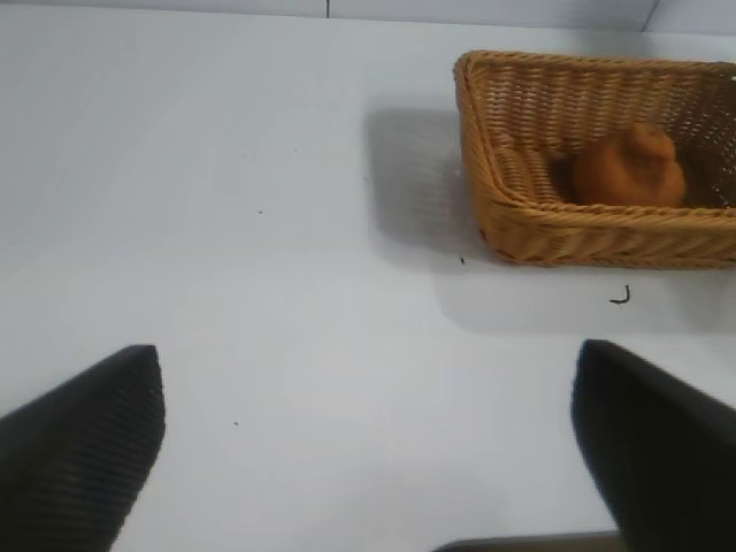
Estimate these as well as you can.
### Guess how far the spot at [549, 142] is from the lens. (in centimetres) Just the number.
55.6

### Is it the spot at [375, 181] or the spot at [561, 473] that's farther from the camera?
spot at [375, 181]

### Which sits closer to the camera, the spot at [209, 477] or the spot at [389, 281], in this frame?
spot at [209, 477]

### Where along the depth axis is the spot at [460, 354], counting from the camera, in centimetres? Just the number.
42.2

